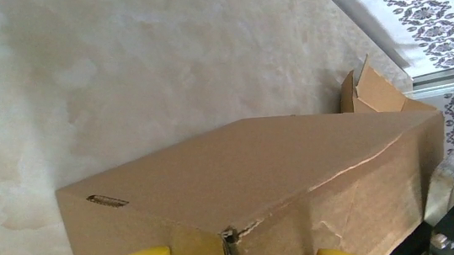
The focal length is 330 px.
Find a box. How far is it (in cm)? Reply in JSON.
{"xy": [244, 199], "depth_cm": 9.6}
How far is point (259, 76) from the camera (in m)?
0.318
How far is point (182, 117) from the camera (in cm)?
25.0
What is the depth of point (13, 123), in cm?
17.2
